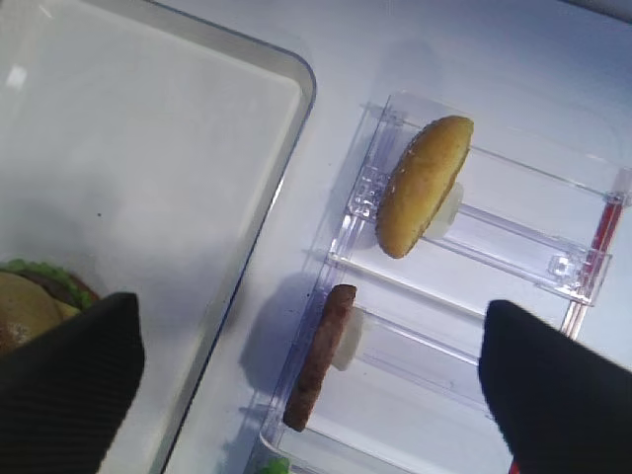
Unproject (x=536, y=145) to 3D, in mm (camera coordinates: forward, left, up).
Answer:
(354, -159, 56)

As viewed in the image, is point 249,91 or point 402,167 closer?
point 402,167

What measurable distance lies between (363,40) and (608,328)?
0.27 meters

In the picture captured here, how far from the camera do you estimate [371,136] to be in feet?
1.20

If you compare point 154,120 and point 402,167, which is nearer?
point 402,167

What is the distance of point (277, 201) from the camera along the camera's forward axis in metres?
0.37

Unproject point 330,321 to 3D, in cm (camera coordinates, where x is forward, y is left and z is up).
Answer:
(27.0, -0.6, -5.6)

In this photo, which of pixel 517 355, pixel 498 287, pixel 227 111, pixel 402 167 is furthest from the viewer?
pixel 227 111

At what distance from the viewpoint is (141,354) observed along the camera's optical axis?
122 mm

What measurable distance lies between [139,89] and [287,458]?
301 mm

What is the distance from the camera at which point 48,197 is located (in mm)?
380

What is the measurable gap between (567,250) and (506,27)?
0.17 meters

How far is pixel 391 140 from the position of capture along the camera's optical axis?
364 millimetres

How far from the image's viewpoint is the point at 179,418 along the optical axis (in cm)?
35.0

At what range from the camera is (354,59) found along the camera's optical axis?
0.37 metres

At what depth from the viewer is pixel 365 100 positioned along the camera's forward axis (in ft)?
1.21

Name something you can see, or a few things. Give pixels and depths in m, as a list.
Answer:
- meat patty [316, 357]: 0.261 m
